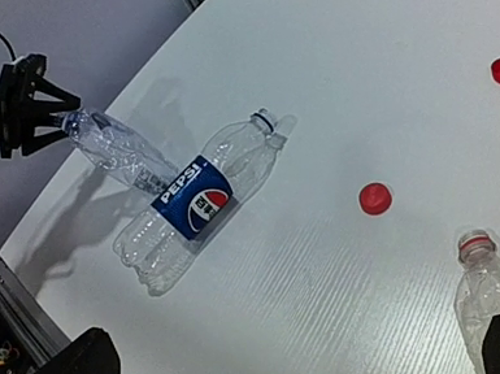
Operator: Need the left-right offset of the bottle @ (160, 244) wrt the fingertips.
Robot: left: 13.8cm
Operator: Is the gripper to the left of the red cap @ (375, 199) in the image? Return a boolean.
Robot: true
Operator: if the hand moves 60cm straight ahead, does it still fall short of the bottle @ (160, 244)
Return a boolean.
Robot: false
Operator: Along the approach vector, what's the offset from the TCP to the red cap @ (375, 199)?
Robot: 28.6cm
